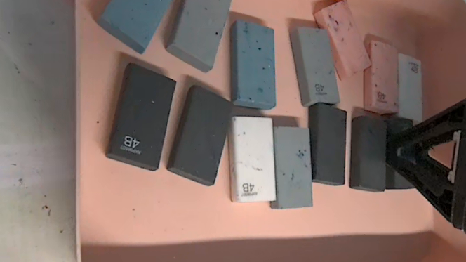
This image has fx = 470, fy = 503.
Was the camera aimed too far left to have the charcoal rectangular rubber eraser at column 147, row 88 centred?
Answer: no
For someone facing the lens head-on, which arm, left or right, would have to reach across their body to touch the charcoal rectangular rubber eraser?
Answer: left
